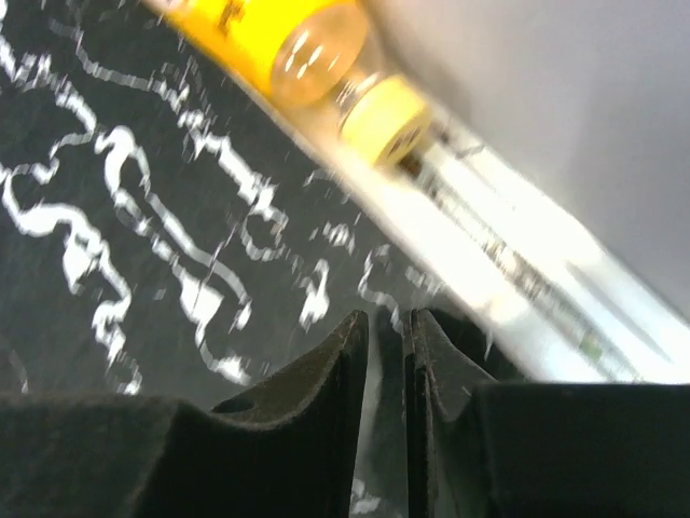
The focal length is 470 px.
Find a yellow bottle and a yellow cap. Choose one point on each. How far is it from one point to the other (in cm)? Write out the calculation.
Yellow bottle: at (300, 45), depth ~ 15.4 cm
Yellow cap: at (385, 124), depth ~ 15.2 cm
Difference across the image ~ 3.9 cm
Depth difference = 15.4 - 15.2 = 0.2 cm
Straight-line distance = sqrt(difference across the image**2 + depth difference**2) = sqrt(3.9**2 + 0.2**2) = 3.9 cm
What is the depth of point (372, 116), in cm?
15.2
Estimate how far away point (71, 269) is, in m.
0.195
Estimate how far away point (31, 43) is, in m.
0.210
